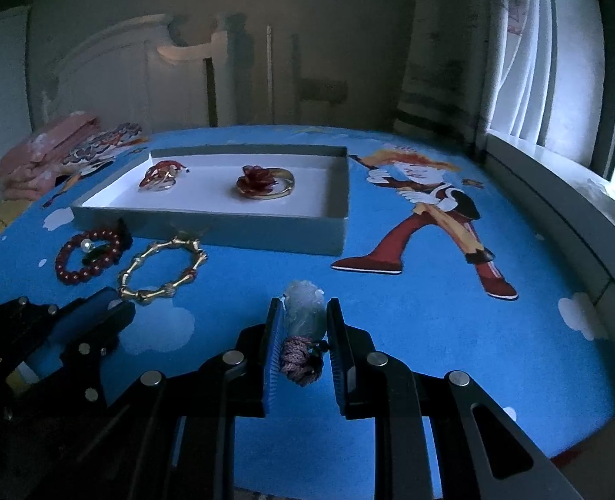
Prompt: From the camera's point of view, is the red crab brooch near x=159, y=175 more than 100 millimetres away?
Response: yes

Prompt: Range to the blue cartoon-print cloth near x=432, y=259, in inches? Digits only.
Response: 8

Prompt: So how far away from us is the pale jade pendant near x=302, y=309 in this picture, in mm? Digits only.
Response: 116

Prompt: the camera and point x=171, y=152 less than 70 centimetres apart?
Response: yes

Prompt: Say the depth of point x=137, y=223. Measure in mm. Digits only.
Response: 202

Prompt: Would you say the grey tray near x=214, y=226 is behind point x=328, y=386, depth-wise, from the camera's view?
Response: yes

